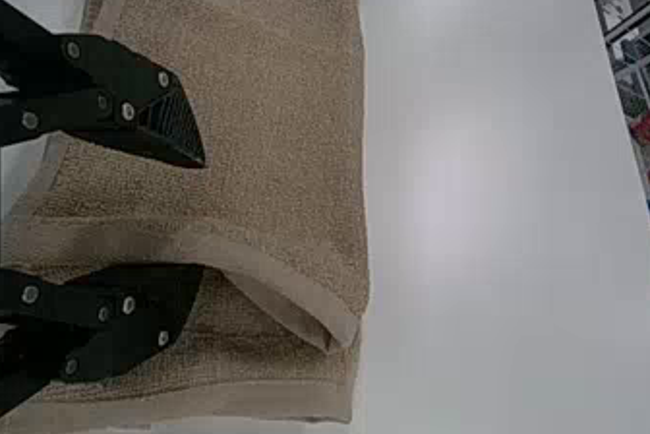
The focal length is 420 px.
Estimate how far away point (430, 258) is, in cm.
29.3
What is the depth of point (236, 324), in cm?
20.7
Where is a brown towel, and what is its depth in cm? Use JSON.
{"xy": [254, 35], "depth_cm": 27.8}
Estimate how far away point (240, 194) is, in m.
0.233
